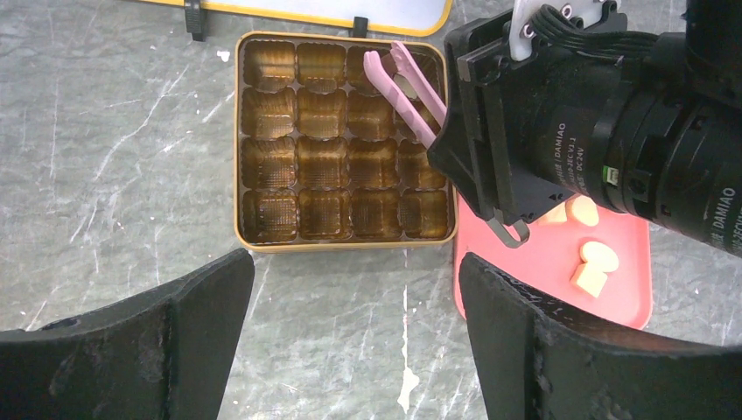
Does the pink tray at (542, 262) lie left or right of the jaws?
right

